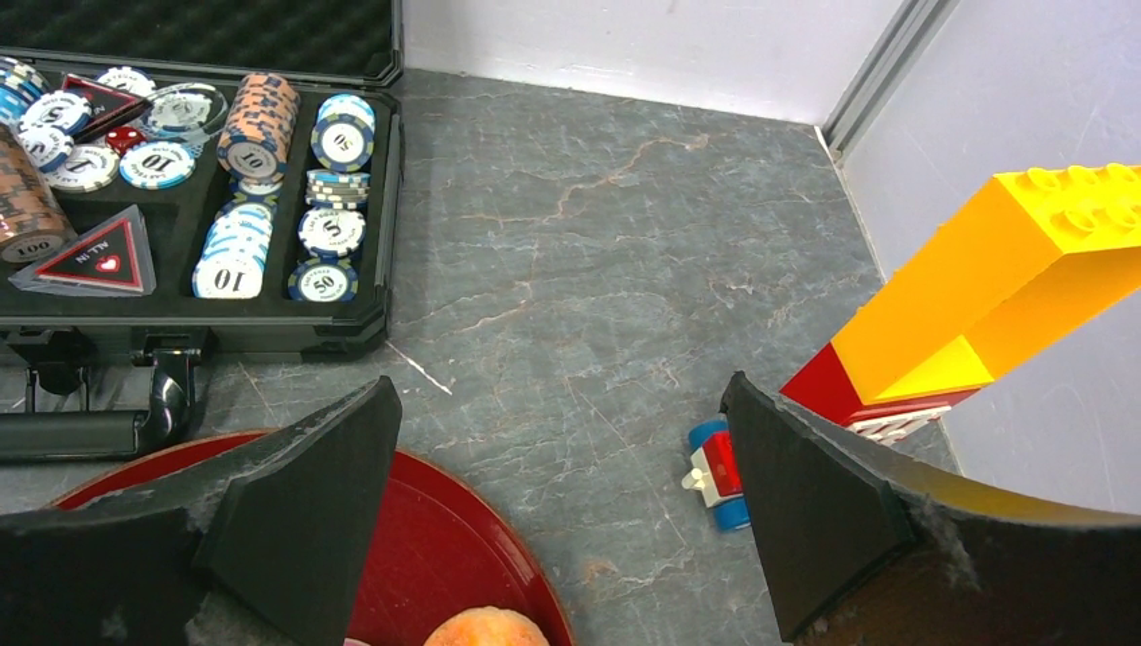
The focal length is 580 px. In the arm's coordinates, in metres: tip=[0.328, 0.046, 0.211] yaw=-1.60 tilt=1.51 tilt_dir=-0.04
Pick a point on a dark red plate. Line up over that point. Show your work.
Dark red plate: at (450, 564)
Going straight down, the gripper lands at: (504, 568)
Offset right in the image ≈ -0.029 m
Offset up in the image ≈ 0.001 m
Image right, in the arm's axes = (cos(yaw), sin(yaw)) = (cos(-1.60), sin(-1.60)) = (-0.029, -1.000)
Image up, in the arm's axes = (-sin(yaw), cos(yaw)) = (1.000, -0.029)
Move = offset right × image right + offset up × image up = -0.029 × (-0.029, -1.000) + 0.001 × (1.000, -0.029) = (0.002, 0.029) m
New position = tip + move = (0.328, 0.046) + (0.002, 0.029) = (0.330, 0.075) m
Distance to move = √(0.002² + 0.029²) = 0.029 m
Lined up before the move (within 0.02 m)? 0.029 ≥ 0.02, so no
